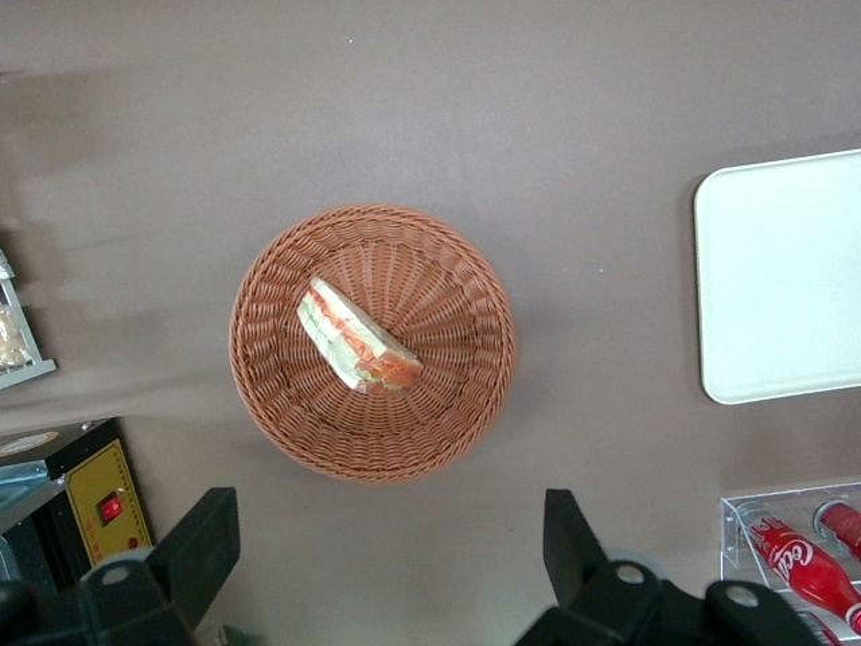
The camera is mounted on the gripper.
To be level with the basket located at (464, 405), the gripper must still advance 40.2 cm.
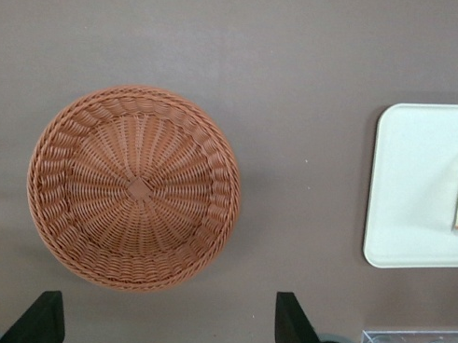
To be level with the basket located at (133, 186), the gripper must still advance 38.2 cm.
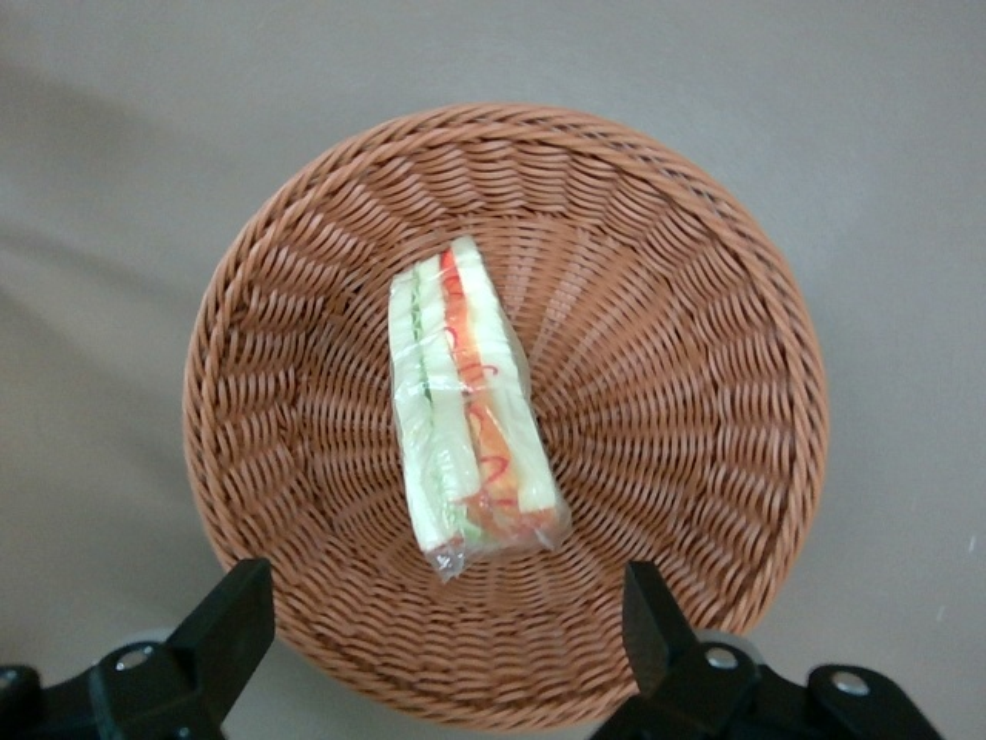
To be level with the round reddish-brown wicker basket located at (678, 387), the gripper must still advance 14.4 cm.
